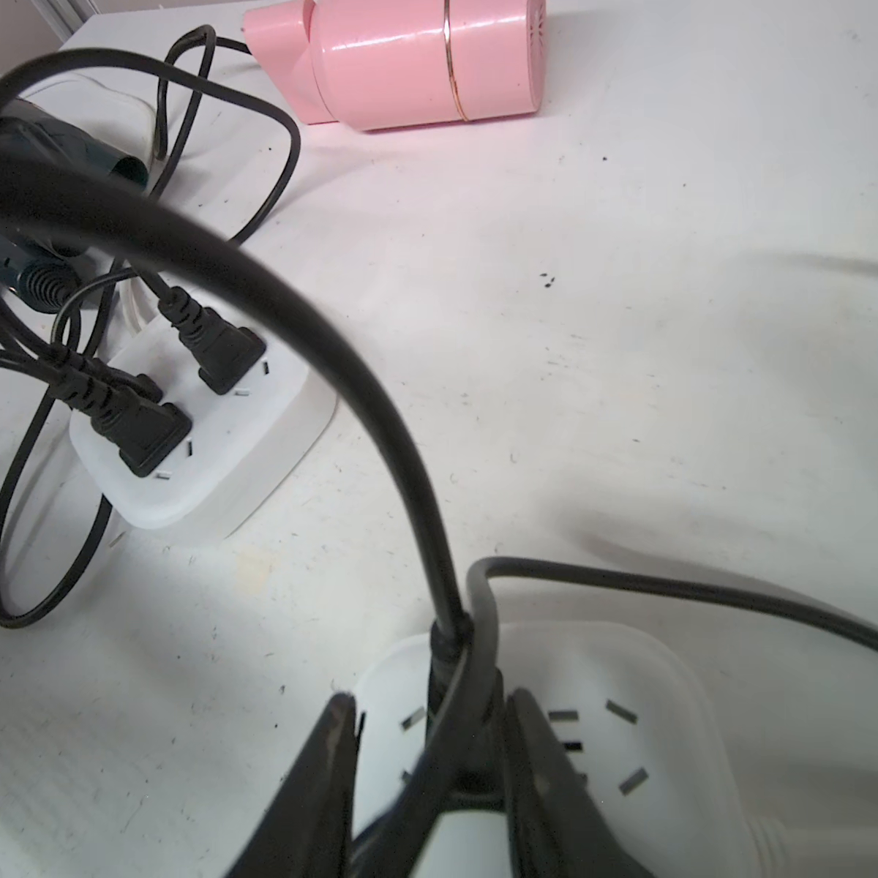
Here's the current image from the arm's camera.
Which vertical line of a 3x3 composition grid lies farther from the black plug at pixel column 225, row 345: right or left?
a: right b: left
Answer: a
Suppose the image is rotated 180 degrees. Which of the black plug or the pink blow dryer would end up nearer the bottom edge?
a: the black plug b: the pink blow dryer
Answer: b
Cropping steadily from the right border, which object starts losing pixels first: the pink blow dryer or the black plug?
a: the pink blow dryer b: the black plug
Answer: a
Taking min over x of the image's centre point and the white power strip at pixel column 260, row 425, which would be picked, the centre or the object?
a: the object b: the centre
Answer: a
